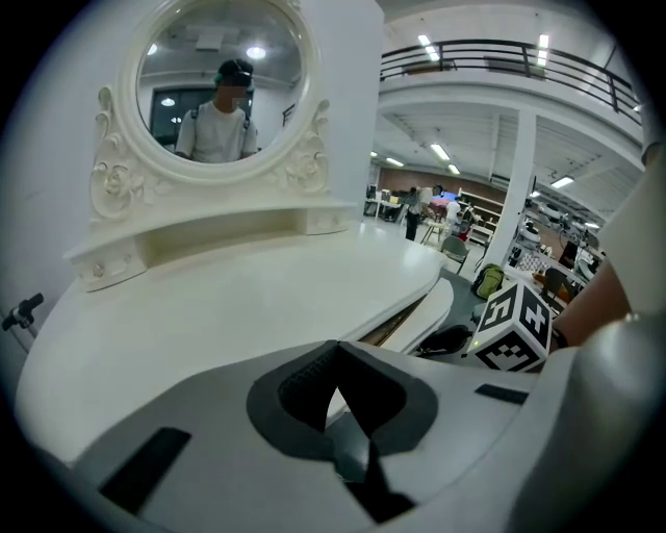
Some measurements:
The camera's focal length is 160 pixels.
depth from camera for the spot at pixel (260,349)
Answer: approx. 134 millimetres
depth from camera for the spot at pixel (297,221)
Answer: approx. 434 millimetres
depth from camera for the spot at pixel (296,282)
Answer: approx. 235 millimetres
